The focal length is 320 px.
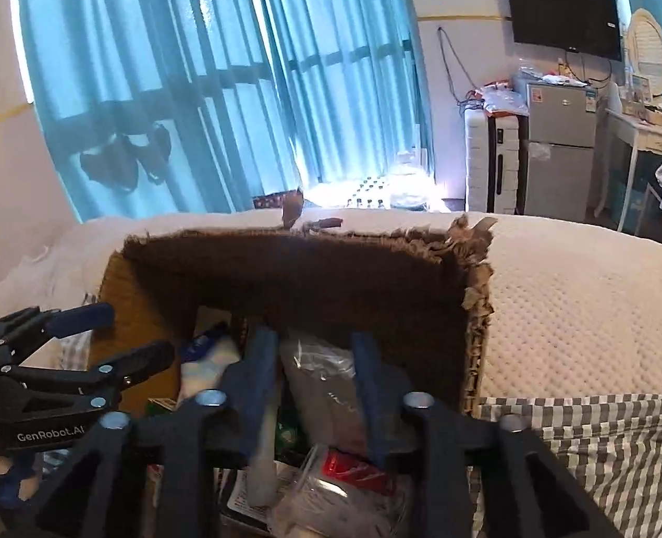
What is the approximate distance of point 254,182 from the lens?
5.369 feet

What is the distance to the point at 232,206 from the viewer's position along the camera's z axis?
4.785ft

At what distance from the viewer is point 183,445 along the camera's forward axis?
0.212 feet

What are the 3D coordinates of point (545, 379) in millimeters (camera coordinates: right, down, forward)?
(184, 96, 218)

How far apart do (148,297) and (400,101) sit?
1.85 meters

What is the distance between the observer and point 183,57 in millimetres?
1036

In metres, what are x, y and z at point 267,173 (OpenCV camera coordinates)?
(-0.362, -0.542, 1.757)

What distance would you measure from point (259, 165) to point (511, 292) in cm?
161.2

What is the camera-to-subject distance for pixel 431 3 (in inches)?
48.43

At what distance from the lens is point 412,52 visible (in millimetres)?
1472

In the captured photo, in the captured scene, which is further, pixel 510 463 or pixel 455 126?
pixel 455 126

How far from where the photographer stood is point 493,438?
74mm

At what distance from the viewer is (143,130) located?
0.94m

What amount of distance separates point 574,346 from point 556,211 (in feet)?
4.97

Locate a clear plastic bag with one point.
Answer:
(320, 374)

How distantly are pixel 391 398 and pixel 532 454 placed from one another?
0.05m

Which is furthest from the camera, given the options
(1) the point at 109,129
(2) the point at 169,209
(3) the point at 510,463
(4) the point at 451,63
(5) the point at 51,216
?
(4) the point at 451,63

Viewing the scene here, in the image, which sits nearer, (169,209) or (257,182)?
(169,209)
